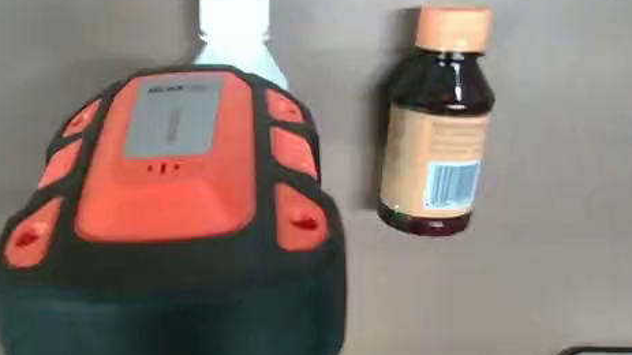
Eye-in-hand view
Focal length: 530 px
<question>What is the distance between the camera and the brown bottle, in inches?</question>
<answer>8.8</answer>
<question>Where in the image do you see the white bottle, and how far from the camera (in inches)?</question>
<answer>(234, 22), 8.2 inches</answer>
